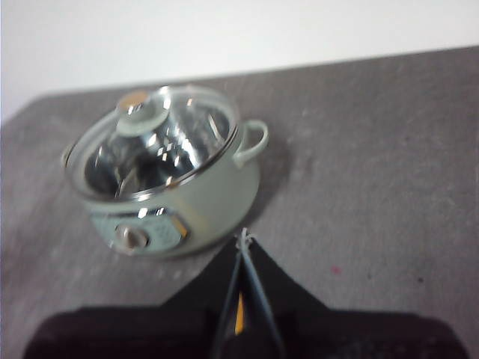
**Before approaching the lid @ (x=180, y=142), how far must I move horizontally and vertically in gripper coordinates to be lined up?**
99 mm left, then 64 mm down.

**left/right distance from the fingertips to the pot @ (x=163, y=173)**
132 mm left.

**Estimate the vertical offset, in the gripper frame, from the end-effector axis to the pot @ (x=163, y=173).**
118 mm down.

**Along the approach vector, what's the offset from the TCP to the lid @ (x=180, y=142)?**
Roughly 392 mm.

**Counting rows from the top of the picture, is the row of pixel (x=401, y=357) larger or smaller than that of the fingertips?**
Larger.

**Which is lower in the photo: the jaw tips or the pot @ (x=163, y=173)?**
The jaw tips.

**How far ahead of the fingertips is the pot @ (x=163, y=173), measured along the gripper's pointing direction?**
Roughly 396 mm.

